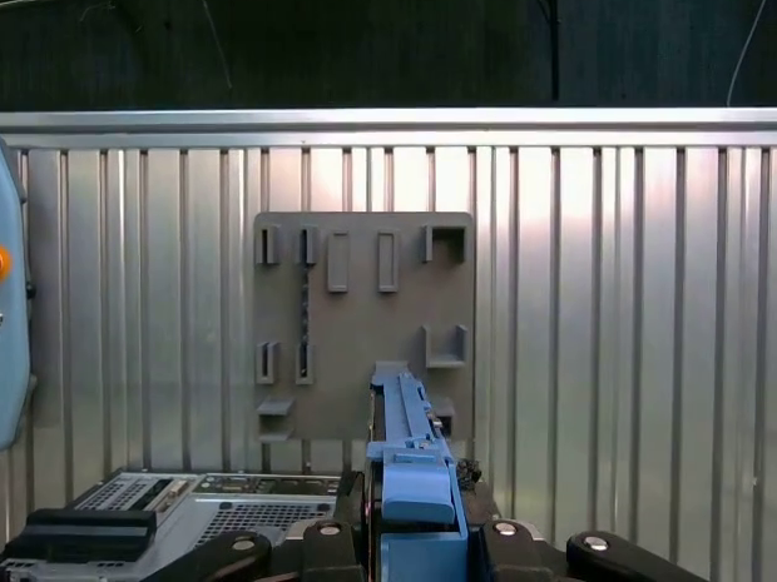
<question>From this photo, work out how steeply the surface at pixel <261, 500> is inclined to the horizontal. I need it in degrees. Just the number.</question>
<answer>90</answer>
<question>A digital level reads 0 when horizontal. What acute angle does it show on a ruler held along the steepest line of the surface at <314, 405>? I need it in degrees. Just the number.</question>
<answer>1</answer>
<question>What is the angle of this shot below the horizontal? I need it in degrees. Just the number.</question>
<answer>88</answer>
